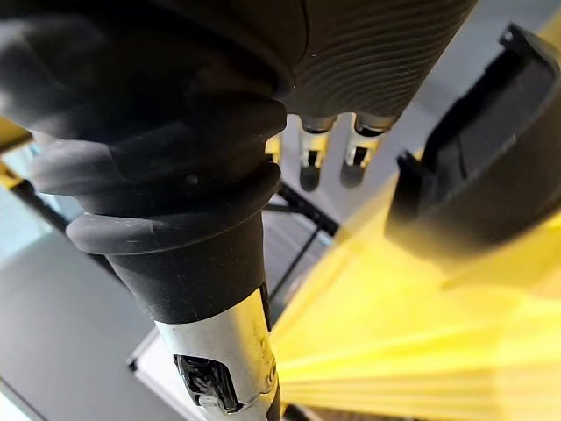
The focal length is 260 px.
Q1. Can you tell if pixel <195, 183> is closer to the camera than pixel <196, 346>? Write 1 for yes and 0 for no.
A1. 1

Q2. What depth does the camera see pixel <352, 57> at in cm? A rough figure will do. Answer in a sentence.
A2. The scene depth at pixel <352, 57> is 6 centimetres.

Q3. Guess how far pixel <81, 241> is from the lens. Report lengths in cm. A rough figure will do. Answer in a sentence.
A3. From the viewpoint of this photo, pixel <81, 241> is 7 centimetres away.

